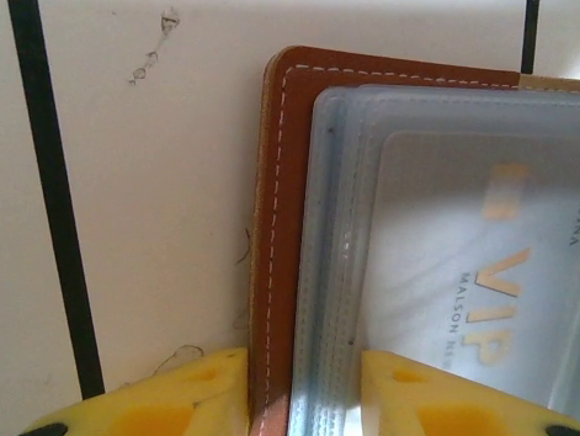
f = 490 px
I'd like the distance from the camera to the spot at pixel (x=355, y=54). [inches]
Close to 3.3 in.
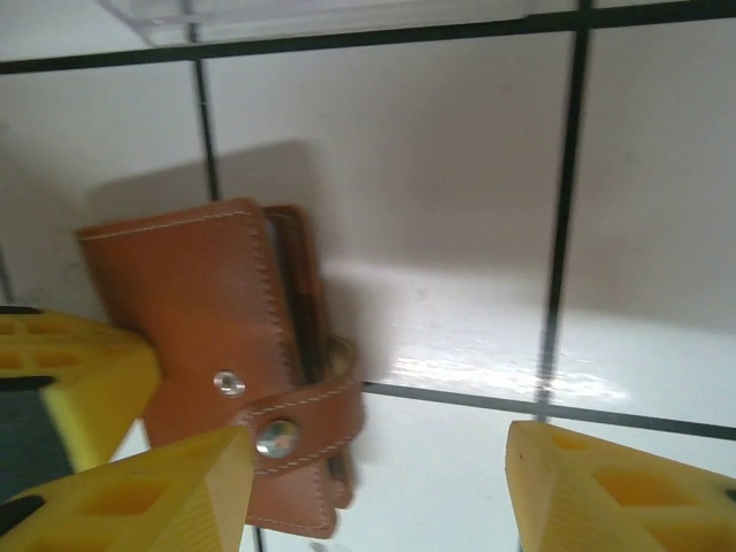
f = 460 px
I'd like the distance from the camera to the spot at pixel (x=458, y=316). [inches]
Close to 5.1 in.
